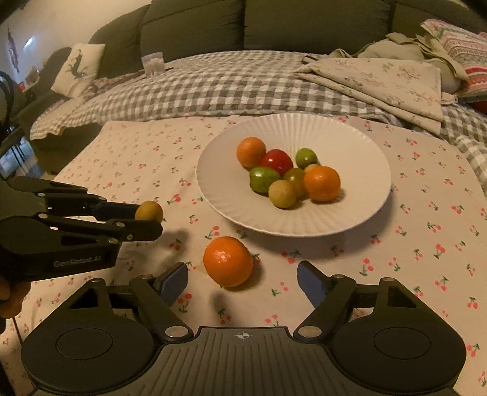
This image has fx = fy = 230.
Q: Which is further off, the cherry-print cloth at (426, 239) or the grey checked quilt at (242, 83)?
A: grey checked quilt
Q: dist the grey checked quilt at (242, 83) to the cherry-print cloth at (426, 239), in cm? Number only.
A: 41.3
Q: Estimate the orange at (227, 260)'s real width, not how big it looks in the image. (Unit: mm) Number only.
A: 36
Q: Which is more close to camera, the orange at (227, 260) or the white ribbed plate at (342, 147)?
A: orange
